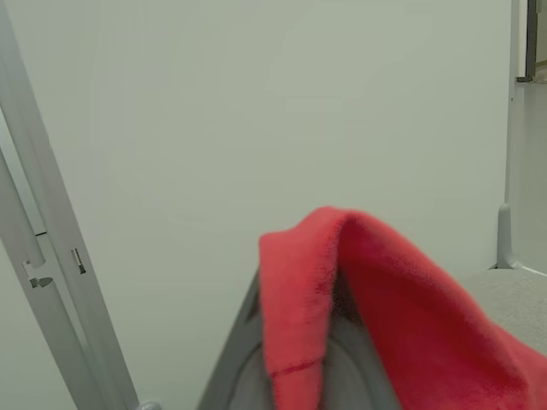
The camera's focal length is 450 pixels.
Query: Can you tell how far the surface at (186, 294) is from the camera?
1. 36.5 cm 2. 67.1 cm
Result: 2
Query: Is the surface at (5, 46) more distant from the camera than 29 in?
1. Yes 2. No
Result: 2
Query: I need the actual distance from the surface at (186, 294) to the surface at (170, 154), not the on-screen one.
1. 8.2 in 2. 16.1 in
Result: 1
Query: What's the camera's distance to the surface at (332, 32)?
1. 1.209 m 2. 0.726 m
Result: 2
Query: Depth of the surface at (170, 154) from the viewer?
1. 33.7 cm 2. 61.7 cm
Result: 2
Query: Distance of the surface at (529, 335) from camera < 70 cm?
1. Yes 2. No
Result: 1
